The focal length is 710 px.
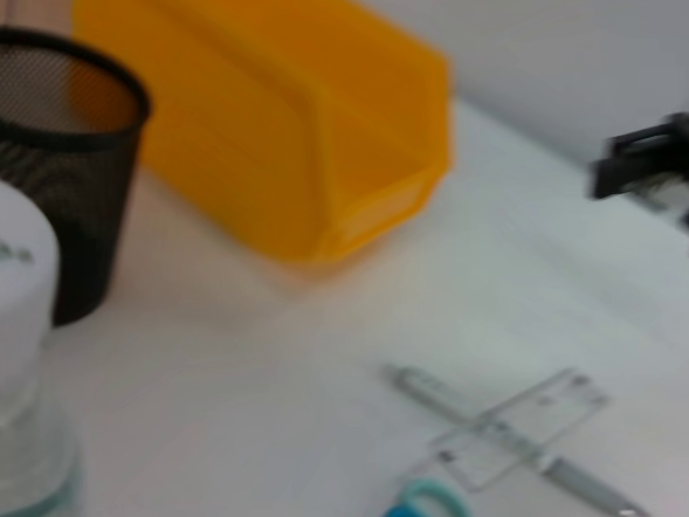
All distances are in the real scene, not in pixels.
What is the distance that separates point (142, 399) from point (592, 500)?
0.733 feet

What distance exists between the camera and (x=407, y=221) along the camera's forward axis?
0.508m

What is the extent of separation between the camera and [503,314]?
1.518 ft

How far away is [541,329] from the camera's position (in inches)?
18.27

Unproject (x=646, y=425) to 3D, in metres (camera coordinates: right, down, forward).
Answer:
(0.178, 0.099, 0.428)

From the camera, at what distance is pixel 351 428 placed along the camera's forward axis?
1.107 ft

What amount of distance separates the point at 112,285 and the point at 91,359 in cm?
4.9

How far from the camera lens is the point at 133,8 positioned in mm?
390

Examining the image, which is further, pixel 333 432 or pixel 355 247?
pixel 355 247

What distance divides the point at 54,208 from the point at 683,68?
0.613m

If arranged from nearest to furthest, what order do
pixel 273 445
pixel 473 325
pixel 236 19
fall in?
pixel 273 445
pixel 473 325
pixel 236 19

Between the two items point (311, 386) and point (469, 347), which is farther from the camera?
point (469, 347)

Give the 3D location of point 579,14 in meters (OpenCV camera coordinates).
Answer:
(0.227, -0.237, 0.702)

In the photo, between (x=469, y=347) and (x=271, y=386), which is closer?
(x=271, y=386)

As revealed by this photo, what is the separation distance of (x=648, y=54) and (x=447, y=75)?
1.130ft

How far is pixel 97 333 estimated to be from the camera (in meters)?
0.323

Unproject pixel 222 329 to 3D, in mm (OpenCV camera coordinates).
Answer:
(-61, 36, 355)

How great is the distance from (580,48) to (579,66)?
0.017m

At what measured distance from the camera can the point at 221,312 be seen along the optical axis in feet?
1.194

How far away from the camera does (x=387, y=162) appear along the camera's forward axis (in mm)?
471

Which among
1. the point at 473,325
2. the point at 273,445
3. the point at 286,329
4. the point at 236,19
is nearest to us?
the point at 273,445

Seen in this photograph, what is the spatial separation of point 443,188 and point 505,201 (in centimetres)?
6.0

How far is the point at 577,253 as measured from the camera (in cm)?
57.0
